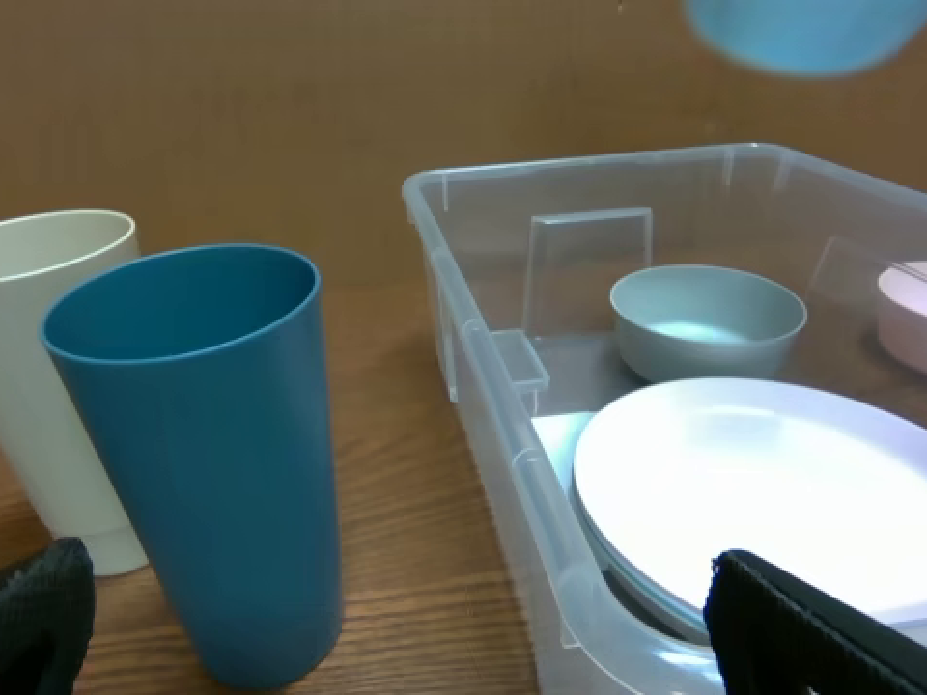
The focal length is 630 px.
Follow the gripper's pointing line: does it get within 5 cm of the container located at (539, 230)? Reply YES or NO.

NO

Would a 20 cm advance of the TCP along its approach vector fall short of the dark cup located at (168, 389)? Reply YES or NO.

NO

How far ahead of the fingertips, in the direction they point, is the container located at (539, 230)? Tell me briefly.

Close to 38.0 cm.

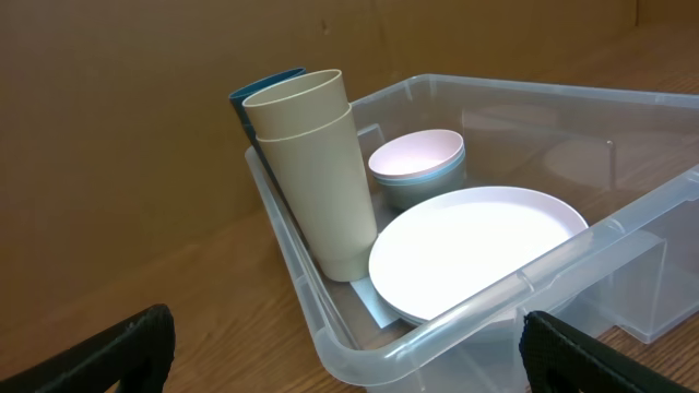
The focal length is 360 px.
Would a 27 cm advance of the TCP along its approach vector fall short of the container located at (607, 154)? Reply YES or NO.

NO

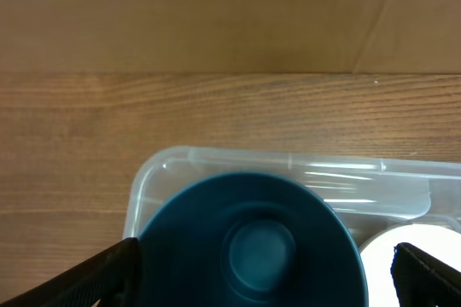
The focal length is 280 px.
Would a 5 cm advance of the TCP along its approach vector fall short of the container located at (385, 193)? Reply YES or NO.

YES

